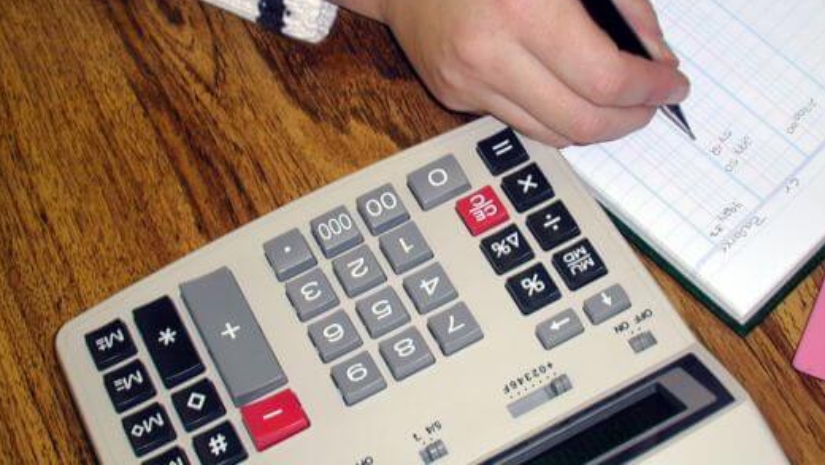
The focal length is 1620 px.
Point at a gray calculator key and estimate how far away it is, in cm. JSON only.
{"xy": [232, 335], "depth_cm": 59.8}
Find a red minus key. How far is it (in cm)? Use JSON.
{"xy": [273, 419], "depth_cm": 58.7}
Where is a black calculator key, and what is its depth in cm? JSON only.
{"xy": [167, 342], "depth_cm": 60.0}
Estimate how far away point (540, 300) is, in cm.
60.6
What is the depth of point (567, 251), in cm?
61.5
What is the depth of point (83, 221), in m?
0.639
